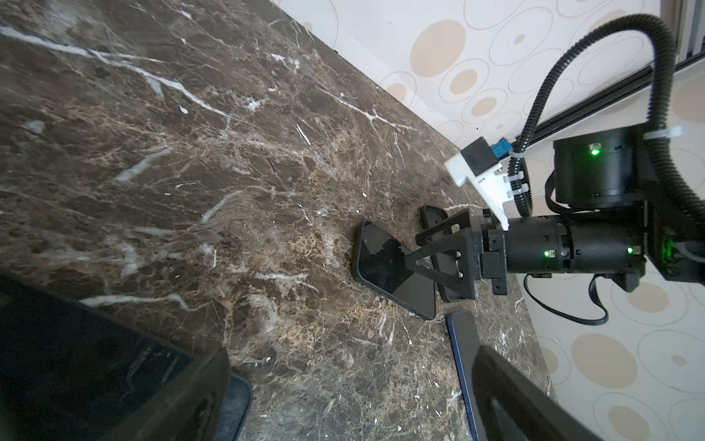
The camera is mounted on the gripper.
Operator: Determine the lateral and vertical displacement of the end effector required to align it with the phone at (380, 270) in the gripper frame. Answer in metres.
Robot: 0.038m right, 0.086m down.
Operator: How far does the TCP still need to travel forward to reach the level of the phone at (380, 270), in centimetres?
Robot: 16.6cm.
